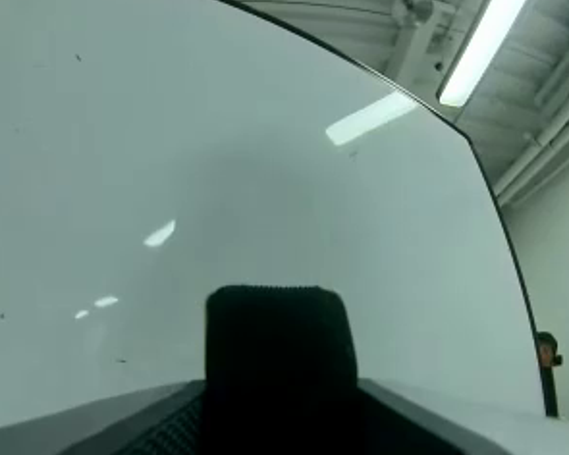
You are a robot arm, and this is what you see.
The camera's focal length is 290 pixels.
What's the camera's distance to point column 76, row 35?
A: 235 millimeters B: 459 millimeters
A
Depth to point column 245, row 193, please.
A: 249 millimeters B: 57 millimeters C: 119 millimeters
A
Tell me the distance from the viewpoint to point column 510, row 45.
A: 862 millimeters B: 534 millimeters C: 1390 millimeters D: 2243 millimeters
C
Which is closer: point column 216, row 78, point column 531, row 182?
A: point column 531, row 182 B: point column 216, row 78
B
depth from camera for point column 479, row 58
A: 5554 millimeters B: 1240 millimeters C: 11757 millimeters D: 2624 millimeters
B
Is point column 342, row 195 out past 510 millimeters from the camera?
A: Yes B: No
B
